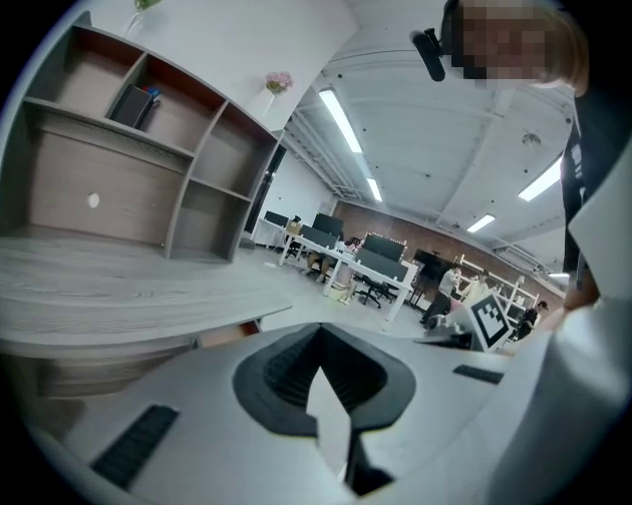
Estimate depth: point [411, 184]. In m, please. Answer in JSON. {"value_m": 2.92}
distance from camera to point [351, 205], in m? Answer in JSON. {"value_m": 4.66}
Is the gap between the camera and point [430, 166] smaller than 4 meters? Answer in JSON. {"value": true}
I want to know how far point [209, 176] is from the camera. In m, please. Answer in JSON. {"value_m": 0.47}
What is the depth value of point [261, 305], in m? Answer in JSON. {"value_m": 0.40}
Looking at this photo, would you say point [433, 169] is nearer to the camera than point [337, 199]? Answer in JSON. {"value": true}
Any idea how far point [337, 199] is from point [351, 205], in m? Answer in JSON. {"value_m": 0.61}
